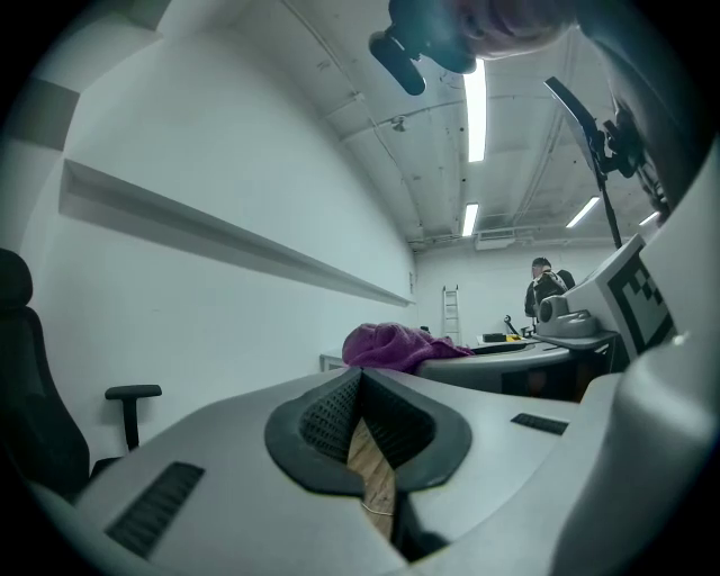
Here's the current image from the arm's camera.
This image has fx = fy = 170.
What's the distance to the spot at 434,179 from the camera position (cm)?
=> 247.9 centimeters.
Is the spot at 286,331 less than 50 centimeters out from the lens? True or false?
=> False.
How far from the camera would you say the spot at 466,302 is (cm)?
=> 404.5 centimeters.
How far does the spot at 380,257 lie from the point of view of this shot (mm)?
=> 2428 millimeters.
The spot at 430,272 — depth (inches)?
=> 181.1 inches.
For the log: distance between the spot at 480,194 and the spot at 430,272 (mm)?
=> 2424 millimeters.
